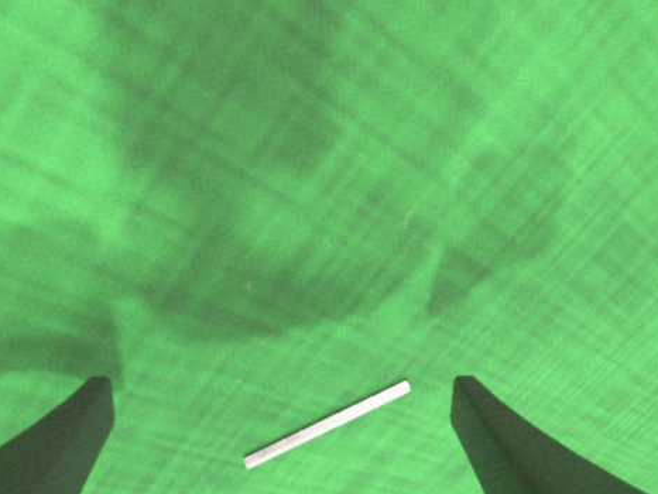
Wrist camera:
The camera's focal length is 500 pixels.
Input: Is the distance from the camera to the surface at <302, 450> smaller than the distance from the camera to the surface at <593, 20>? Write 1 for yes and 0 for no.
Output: 0
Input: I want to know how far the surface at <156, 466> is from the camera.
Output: 14.2 centimetres.
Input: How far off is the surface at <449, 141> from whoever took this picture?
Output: 12.0 centimetres.
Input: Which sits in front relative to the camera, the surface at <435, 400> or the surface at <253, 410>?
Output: The surface at <253, 410>.
